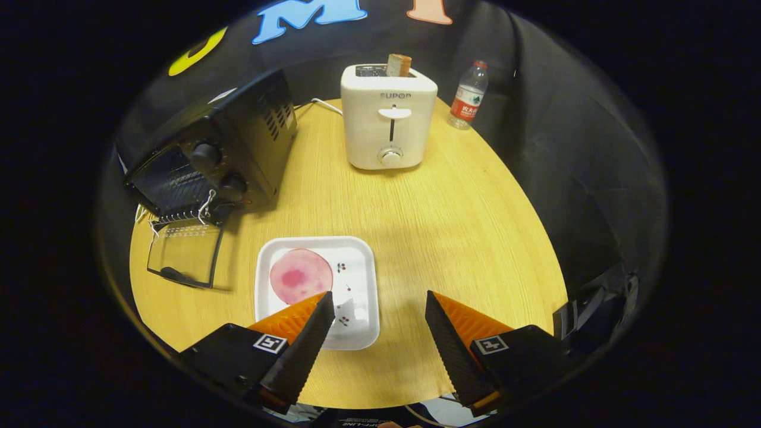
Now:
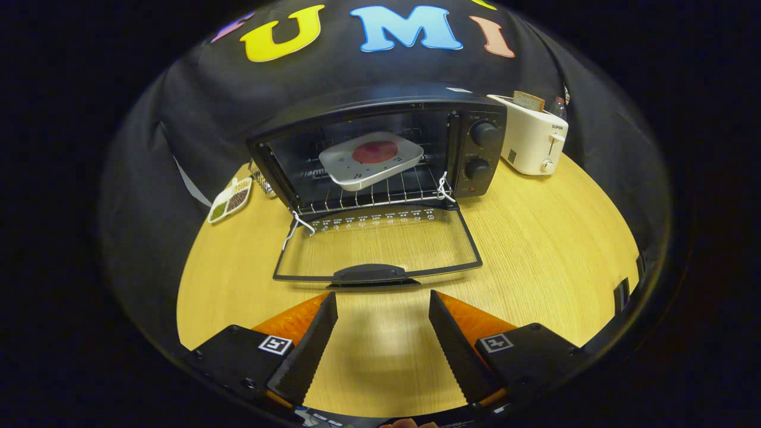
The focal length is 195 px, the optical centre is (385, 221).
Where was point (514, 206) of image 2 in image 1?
[305, 215]
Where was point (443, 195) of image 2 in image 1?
[208, 214]
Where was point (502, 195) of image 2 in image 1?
[301, 199]
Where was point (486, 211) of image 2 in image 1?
[267, 222]
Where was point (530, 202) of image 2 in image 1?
[334, 209]
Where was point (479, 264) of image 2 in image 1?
[204, 285]
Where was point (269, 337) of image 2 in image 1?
on the gripper
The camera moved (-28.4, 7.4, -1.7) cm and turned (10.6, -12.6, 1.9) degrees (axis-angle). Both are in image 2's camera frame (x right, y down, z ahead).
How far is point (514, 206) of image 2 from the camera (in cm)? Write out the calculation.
Match in image 1: (305, 215)
Lens distortion: too large to triangulate
Depth ≈ 29.2 cm
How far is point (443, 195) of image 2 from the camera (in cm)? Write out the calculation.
Match in image 1: (208, 214)
Lens distortion: too large to triangulate
Depth ≈ 25.3 cm
